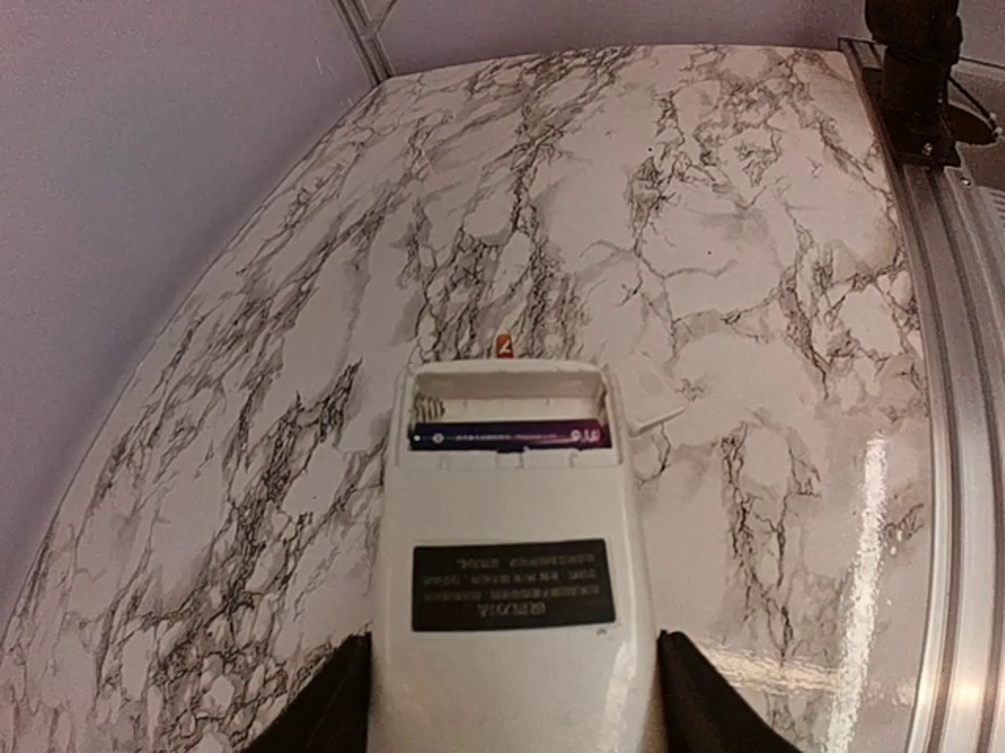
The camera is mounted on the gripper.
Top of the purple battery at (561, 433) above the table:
169 millimeters
